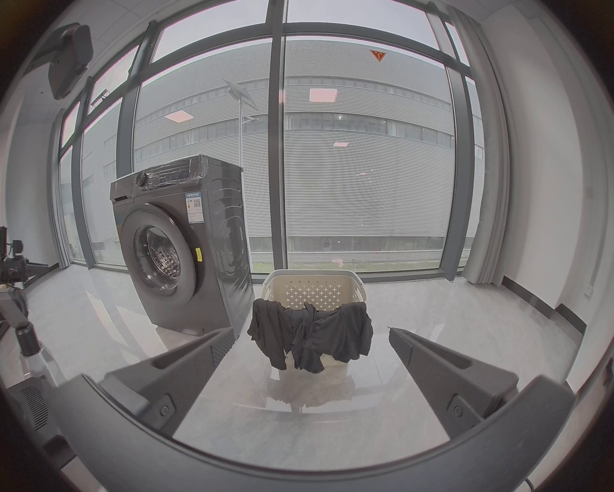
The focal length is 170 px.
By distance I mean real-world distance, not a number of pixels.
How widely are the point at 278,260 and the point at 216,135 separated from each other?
1.018 meters

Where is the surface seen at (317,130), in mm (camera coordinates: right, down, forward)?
(65, -777, 973)

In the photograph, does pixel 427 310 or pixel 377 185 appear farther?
pixel 377 185

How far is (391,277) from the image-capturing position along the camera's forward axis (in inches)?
49.13

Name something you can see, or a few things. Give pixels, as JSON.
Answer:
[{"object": "red triangle sign", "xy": [378, 55]}]

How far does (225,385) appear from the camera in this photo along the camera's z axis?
0.494 m

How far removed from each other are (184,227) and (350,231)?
103.1 cm

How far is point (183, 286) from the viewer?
22.54 inches

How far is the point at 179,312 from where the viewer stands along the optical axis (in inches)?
25.59

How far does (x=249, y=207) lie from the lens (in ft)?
3.733

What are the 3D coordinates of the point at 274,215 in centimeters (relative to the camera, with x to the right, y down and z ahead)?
(-20.3, -19.4, 101.4)

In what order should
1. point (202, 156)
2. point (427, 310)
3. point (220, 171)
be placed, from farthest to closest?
point (427, 310) → point (220, 171) → point (202, 156)

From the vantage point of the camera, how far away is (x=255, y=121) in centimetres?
94.8

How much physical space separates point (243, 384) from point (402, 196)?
147.3cm

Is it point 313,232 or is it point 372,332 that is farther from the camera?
point 313,232

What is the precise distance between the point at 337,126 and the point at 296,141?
0.298 metres

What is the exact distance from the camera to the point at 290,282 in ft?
2.416

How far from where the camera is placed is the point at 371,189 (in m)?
1.106
